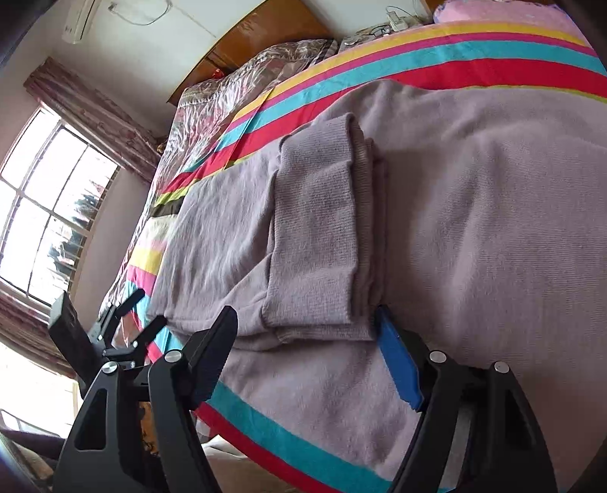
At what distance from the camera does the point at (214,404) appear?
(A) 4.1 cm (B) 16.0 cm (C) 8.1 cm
(B)

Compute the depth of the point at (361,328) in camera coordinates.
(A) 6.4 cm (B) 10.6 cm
(B)

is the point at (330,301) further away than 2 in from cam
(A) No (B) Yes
(B)

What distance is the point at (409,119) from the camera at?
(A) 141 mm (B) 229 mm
(A)

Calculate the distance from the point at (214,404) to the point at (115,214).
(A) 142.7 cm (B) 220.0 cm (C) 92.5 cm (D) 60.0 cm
(B)

